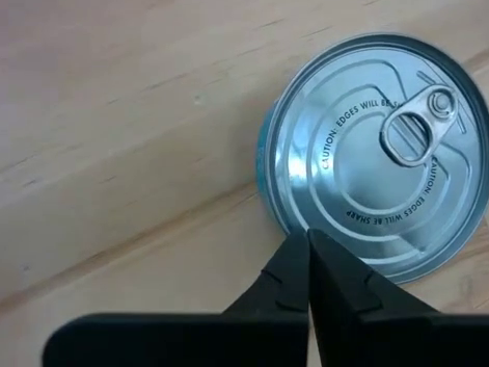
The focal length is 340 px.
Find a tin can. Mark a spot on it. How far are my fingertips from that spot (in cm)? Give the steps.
Where the fingertips would meet: pixel (307, 241), depth ≈ 11.0 cm
Tin can: pixel (378, 154), depth ≈ 12.5 cm
Ahead = object depth - fingertip depth = 12.5 - 11.0 = 1.5 cm
Right of the fingertips ≈ 2.8 cm
Down from the fingertips ≈ -3.0 cm
Distance = √(ahead² + right² + down²) = √(1.5² + 2.8² + (-3.0)²) = 4.4 cm
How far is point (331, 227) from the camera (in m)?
0.12
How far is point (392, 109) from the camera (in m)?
0.12
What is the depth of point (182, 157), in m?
0.13
